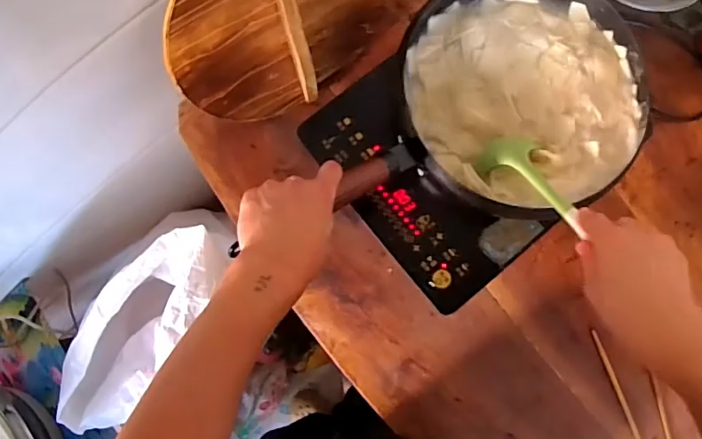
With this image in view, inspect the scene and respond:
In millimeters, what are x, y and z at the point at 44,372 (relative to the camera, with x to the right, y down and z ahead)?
(-599, 295, 900)

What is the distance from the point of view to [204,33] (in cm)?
53.2

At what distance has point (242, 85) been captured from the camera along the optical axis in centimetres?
62.4

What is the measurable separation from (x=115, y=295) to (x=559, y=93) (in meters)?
0.668

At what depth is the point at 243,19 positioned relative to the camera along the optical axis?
54.9 cm

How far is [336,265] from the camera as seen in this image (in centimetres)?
71.0

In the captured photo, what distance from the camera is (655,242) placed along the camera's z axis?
346 mm

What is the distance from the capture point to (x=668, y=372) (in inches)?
12.33

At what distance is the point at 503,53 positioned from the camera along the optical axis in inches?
24.33

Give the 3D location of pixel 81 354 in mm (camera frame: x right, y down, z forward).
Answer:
(-435, 215, 774)

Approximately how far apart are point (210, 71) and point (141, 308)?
65.7 centimetres

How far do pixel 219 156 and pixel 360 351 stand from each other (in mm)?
314

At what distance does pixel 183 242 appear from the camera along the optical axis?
2.439 ft

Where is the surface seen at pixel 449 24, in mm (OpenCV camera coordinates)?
(114, -237, 629)

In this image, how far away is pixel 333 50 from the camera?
2.148ft
